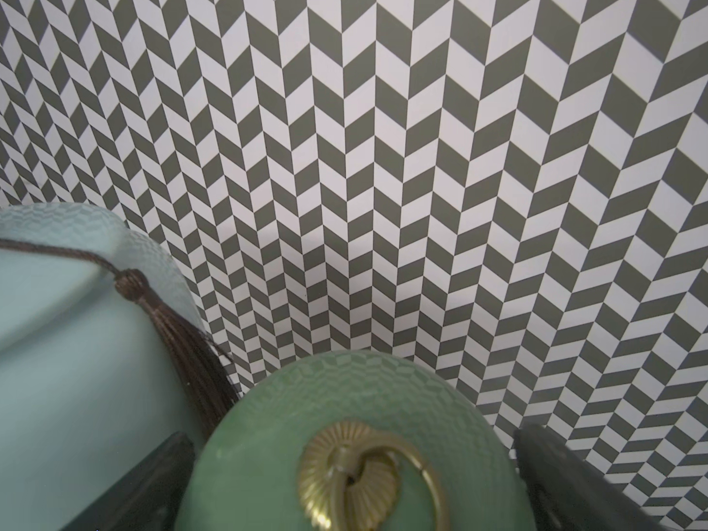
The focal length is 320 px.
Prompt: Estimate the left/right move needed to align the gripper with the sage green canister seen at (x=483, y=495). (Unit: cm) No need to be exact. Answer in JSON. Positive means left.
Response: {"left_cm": -3}

